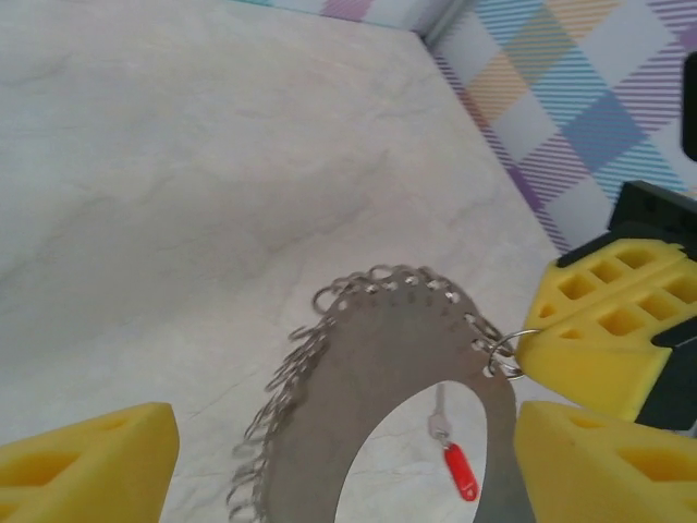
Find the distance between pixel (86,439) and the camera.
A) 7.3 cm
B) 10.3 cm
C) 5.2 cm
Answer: A
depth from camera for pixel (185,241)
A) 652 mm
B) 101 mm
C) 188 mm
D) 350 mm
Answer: D
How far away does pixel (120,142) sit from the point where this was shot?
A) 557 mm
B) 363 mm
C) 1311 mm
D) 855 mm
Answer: B
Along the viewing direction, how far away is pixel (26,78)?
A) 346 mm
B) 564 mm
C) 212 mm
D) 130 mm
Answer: A
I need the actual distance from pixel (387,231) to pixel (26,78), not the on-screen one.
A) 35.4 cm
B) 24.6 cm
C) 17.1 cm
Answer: A
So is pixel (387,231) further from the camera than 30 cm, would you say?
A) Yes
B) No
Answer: A
